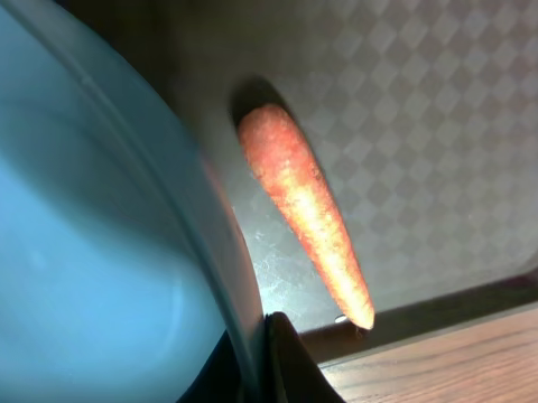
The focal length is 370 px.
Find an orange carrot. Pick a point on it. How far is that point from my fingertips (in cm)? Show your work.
Where the fingertips would meet: at (252, 331), depth ≈ 9.5 cm
Orange carrot: at (277, 150), depth ≈ 15.7 cm
Forward = object depth − fingertip depth = 15.7 − 9.5 = 6.2 cm
Right of the fingertips ≈ 1.0 cm
Down from the fingertips ≈ -5.6 cm
Distance = √(forward² + right² + down²) = √(6.2² + 1.0² + (-5.6)²) = 8.4 cm
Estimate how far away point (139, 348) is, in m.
0.136
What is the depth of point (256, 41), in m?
0.168
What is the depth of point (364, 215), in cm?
20.0
